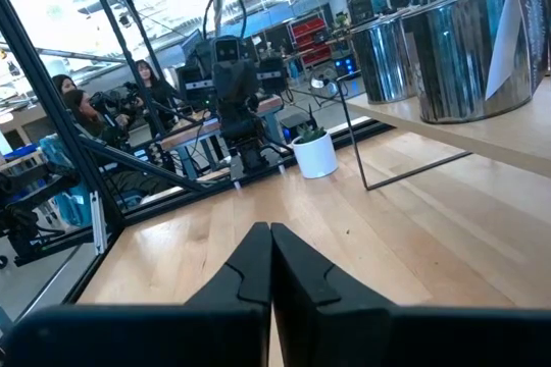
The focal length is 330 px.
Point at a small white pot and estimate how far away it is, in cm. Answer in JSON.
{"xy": [315, 152], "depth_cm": 62.4}
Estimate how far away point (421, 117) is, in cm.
29.6
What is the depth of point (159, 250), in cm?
60.6
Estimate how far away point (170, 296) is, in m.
0.456
